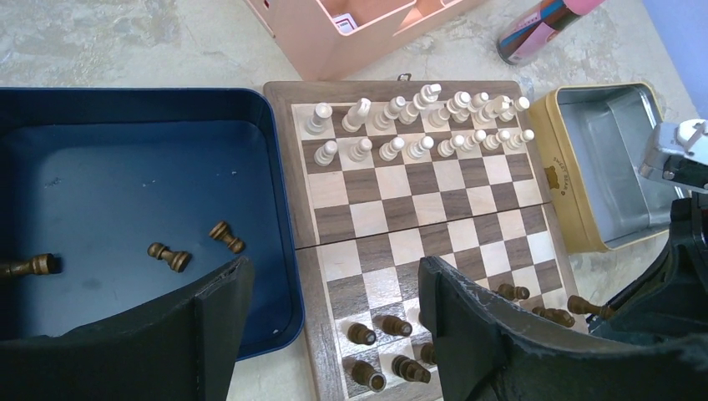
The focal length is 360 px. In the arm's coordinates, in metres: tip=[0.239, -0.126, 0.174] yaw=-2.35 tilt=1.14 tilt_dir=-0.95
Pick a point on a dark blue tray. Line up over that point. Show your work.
Dark blue tray: pixel (134, 164)
Where the gripper would land: (291, 281)
Error right in the image ≈ -0.120 m
Error up in the image ≈ 0.086 m
Image right, in the arm's axes = (cos(yaw), sin(yaw)) = (cos(-2.35), sin(-2.35)) = (-0.703, -0.711)
Image up, in the arm's axes = (-sin(yaw), cos(yaw)) = (0.711, -0.703)
Move = error right * image right + error up * image up = -0.120 * (-0.703, -0.711) + 0.086 * (0.711, -0.703) = (0.146, 0.025) m
Goal = tip + move = (0.239, -0.126) + (0.146, 0.025) = (0.385, -0.101) m
Length of the move = sqrt(0.146^2 + 0.025^2) = 0.148 m
Lined up before moving (within 0.02 m)? 0.148 >= 0.02, so no
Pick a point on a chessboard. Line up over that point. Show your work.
Chessboard: pixel (458, 208)
Where the gripper would land: (291, 281)
Error right in the image ≈ 0.157 m
Error up in the image ≈ 0.072 m
Image right, in the arm's axes = (cos(yaw), sin(yaw)) = (cos(-2.35), sin(-2.35)) = (-0.703, -0.711)
Image up, in the arm's axes = (-sin(yaw), cos(yaw)) = (0.711, -0.703)
Move = error right * image right + error up * image up = 0.157 * (-0.703, -0.711) + 0.072 * (0.711, -0.703) = (-0.059, -0.162) m
Goal = tip + move = (0.239, -0.126) + (-0.059, -0.162) = (0.180, -0.288) m
Length of the move = sqrt((-0.059)^2 + (-0.162)^2) = 0.172 m
Lined up before moving (within 0.02 m)? 0.172 >= 0.02, so no
